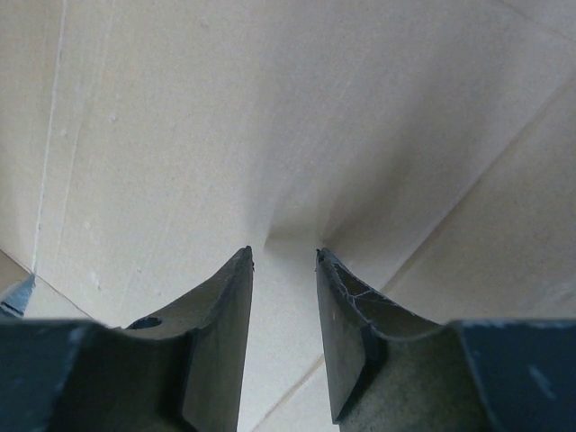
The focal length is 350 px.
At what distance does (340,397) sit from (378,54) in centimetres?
10.7

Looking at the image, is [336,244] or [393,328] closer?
[393,328]

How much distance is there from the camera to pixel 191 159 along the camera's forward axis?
163 millimetres

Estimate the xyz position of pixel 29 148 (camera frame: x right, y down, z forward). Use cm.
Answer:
(-15.0, -4.0, 20.1)

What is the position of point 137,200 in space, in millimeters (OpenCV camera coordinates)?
(-79, -9, 185)

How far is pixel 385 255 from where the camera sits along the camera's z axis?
0.144 metres

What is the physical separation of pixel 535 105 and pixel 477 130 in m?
0.017

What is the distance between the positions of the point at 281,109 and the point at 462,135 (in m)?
0.067

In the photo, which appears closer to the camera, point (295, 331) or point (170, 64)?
point (170, 64)

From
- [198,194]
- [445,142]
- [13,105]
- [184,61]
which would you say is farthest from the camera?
[13,105]

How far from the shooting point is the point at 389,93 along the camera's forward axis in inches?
4.81

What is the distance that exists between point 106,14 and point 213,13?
0.178ft

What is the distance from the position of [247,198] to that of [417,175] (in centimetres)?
7.3

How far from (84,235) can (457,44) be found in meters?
0.214

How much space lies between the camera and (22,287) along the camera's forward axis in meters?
0.256

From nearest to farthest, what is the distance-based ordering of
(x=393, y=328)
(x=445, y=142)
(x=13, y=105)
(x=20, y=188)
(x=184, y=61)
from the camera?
(x=393, y=328) → (x=445, y=142) → (x=184, y=61) → (x=13, y=105) → (x=20, y=188)

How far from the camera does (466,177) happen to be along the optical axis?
12.3 cm

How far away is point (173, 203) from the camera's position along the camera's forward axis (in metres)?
0.177

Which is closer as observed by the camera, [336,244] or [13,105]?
[336,244]

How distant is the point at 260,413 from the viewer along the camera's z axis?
0.689 ft

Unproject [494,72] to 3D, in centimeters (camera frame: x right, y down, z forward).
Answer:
(6.5, -4.5, 10.9)

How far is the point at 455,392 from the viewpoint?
0.116ft

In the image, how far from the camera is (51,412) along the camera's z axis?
29mm
